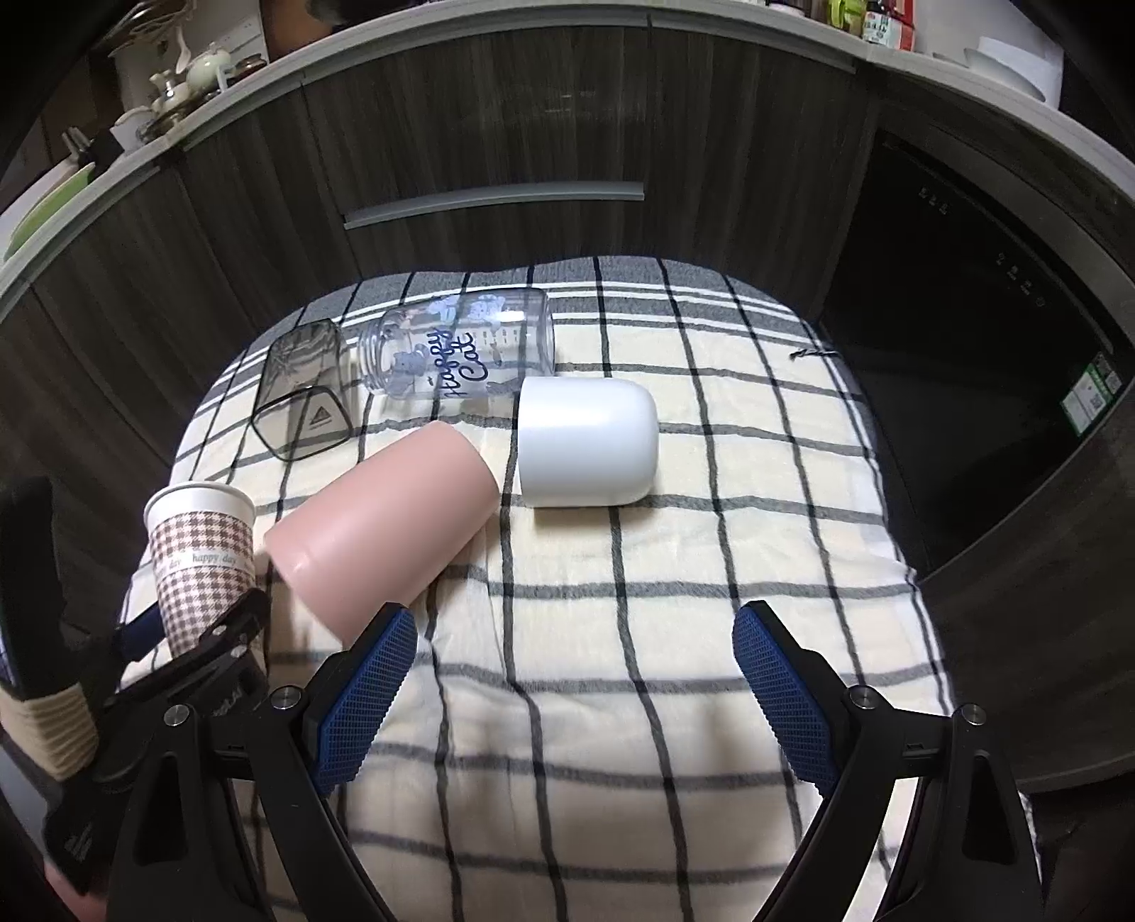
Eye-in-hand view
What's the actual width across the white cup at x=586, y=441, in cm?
Roughly 6 cm
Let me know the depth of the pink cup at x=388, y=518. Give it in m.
Roughly 0.17 m
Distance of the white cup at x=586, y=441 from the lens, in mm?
Roughly 192 mm
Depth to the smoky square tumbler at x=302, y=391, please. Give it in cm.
Roughly 23 cm
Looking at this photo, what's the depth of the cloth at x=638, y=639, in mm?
Roughly 198 mm
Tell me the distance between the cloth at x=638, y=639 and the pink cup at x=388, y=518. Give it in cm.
Roughly 13 cm
